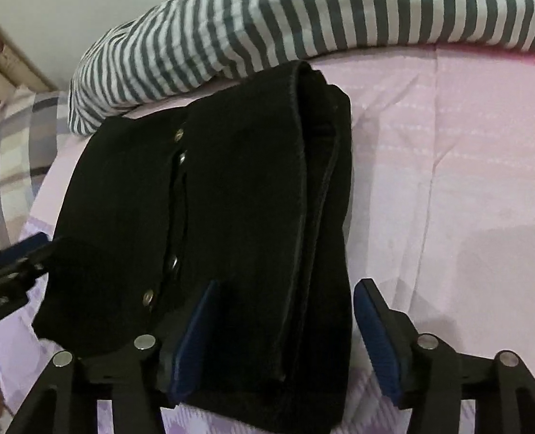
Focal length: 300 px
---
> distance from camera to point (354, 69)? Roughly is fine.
approximately 21 centimeters
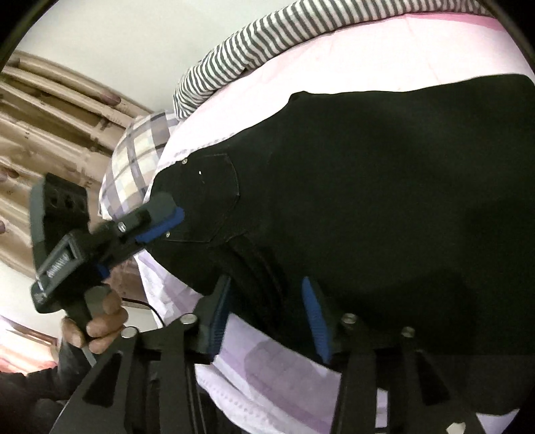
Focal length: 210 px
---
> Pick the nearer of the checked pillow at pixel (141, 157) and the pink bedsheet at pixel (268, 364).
the pink bedsheet
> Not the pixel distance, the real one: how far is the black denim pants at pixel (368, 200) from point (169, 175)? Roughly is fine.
approximately 30 centimeters
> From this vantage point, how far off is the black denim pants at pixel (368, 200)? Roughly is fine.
approximately 13 centimeters
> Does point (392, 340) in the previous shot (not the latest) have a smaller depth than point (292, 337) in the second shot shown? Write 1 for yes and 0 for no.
1
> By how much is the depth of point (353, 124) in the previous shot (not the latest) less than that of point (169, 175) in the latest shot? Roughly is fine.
11 centimeters
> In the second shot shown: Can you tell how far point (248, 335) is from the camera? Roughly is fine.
approximately 15 centimeters
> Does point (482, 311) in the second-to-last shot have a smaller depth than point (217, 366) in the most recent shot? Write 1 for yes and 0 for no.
1
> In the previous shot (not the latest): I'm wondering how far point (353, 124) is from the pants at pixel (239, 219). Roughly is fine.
approximately 11 centimeters
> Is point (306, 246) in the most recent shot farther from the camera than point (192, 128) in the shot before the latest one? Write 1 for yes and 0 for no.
0
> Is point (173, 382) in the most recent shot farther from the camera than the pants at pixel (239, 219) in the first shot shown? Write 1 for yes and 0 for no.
0
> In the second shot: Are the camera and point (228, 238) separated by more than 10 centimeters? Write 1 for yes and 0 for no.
1
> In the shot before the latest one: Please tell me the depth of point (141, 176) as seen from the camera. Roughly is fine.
approximately 20 centimeters
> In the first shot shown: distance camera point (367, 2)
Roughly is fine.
approximately 17 centimeters
